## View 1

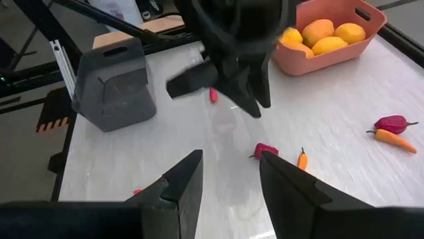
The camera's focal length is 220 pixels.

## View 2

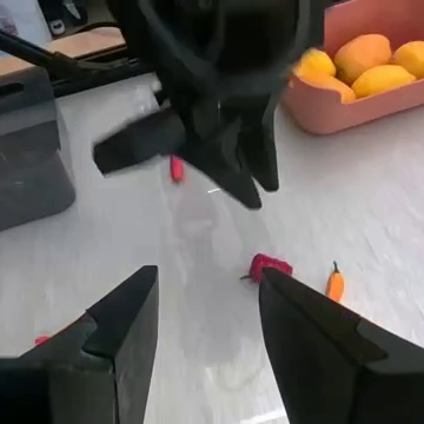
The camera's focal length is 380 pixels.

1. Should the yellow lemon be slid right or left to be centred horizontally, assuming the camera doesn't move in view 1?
left
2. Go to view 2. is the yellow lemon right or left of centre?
right
